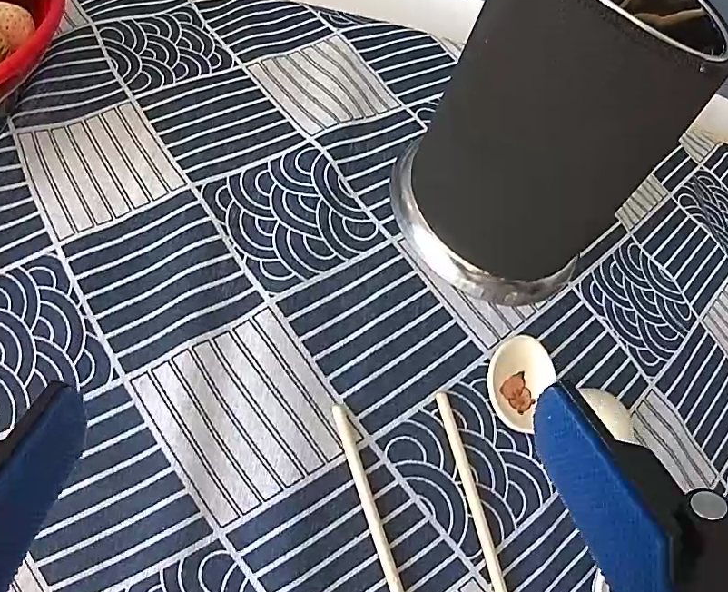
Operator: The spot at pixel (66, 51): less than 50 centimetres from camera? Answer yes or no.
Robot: yes
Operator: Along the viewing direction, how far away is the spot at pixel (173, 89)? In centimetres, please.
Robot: 29.8 centimetres
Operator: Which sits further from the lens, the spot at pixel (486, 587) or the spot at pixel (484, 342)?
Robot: the spot at pixel (484, 342)
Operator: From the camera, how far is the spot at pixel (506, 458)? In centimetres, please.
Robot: 24.6 centimetres
